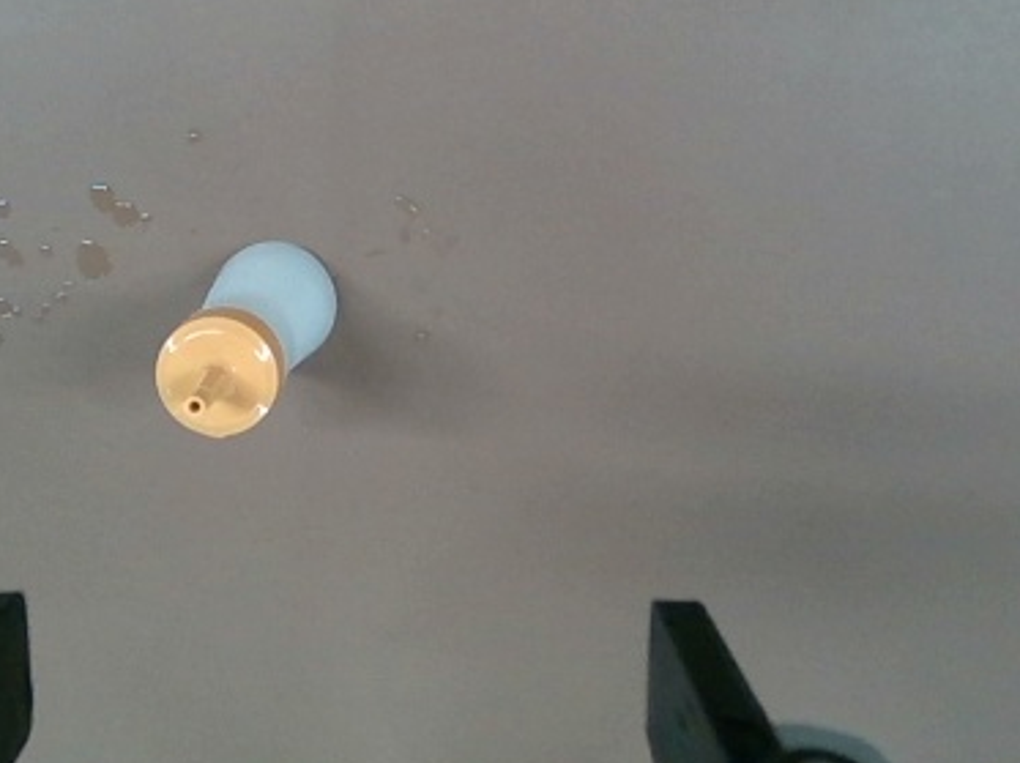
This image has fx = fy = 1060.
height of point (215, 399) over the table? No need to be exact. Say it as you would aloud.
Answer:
seven inches
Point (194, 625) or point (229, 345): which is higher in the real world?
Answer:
point (229, 345)
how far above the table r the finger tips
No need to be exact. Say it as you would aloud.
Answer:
seventeen inches
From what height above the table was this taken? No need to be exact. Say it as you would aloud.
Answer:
twenty-three inches
